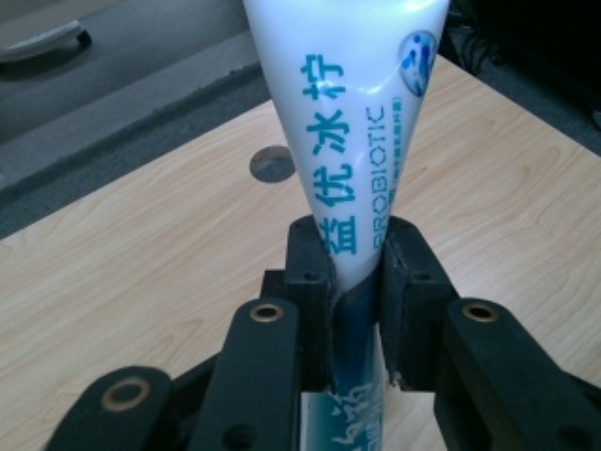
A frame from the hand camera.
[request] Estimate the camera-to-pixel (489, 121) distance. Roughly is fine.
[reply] I'd say 16 inches.
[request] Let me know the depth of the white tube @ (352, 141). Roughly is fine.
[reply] The camera is 3 inches from the white tube @ (352, 141).
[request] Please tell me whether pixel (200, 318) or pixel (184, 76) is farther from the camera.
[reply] The farther one is pixel (184, 76).
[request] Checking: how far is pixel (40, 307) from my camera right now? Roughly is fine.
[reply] About 14 inches.
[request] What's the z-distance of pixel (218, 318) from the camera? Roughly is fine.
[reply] That's 13 inches.
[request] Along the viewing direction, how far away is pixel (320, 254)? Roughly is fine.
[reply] That's 3 inches.
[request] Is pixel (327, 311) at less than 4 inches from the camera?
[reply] Yes
